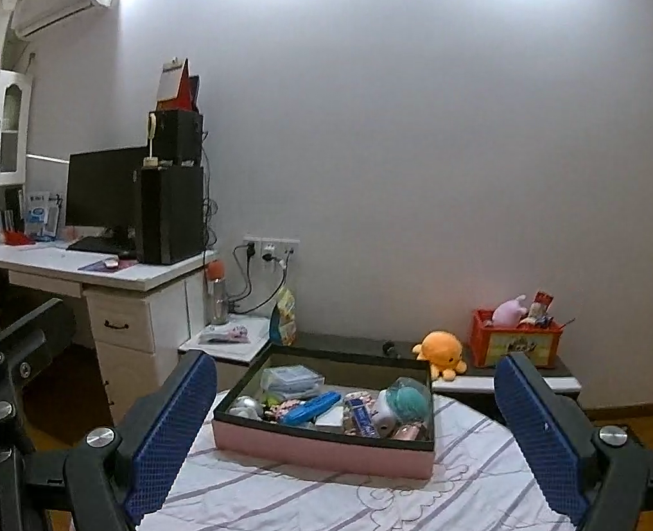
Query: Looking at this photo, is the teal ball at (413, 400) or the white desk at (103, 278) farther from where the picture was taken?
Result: That's the white desk.
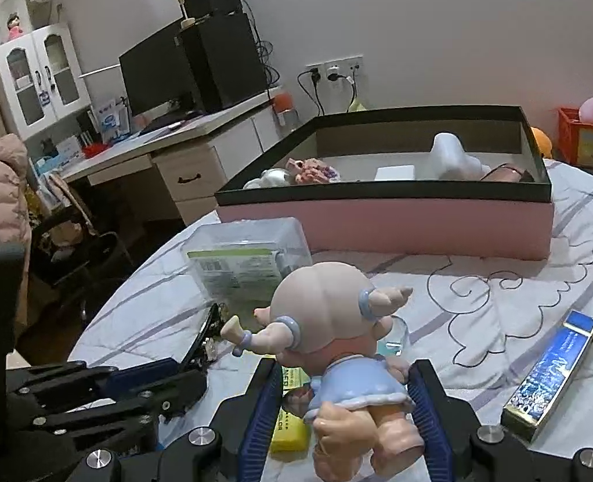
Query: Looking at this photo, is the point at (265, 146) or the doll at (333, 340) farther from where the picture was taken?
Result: That's the point at (265, 146).
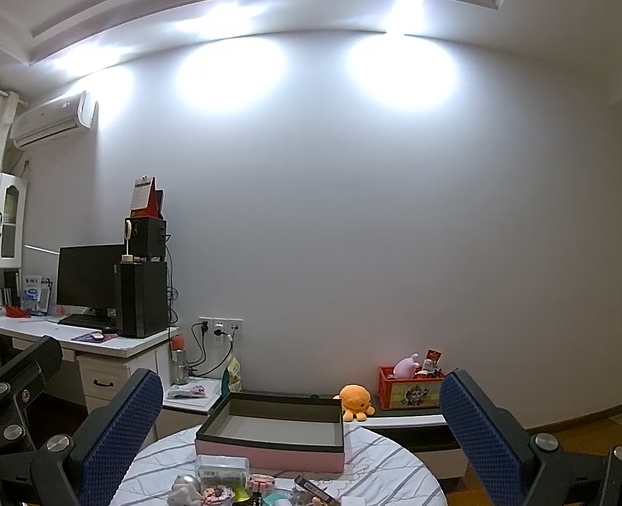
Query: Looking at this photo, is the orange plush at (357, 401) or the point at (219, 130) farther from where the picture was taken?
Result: That's the point at (219, 130).
